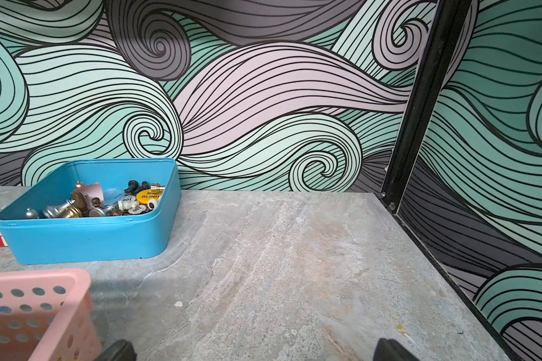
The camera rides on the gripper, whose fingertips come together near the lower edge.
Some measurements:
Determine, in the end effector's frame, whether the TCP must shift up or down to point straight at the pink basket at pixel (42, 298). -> down
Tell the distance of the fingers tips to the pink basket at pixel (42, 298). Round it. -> 0.19m
